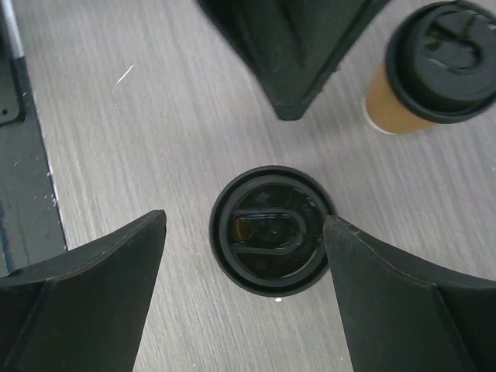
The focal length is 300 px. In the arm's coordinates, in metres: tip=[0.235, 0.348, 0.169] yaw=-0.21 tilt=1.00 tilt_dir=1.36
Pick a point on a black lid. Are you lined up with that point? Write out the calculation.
Black lid: pixel (269, 213)
Where the gripper would land if lowered straight down: (245, 223)
Offset right in the image ≈ 0.015 m
Offset up in the image ≈ 0.005 m
Image right, in the arm's axes = (cos(yaw), sin(yaw)) = (cos(-0.21), sin(-0.21)) = (0.978, -0.208)
Image up, in the arm's axes = (-sin(yaw), cos(yaw)) = (0.208, 0.978)
Move = offset right × image right + offset up × image up = 0.015 × (0.978, -0.208) + 0.005 × (0.208, 0.978) = (0.016, 0.002) m
New position = tip + move = (0.235, 0.348) + (0.016, 0.002) = (0.251, 0.350) m
Length of the move = √(0.016² + 0.002²) = 0.016 m
Lined up (within 0.02 m)? 0.016 < 0.02, so yes
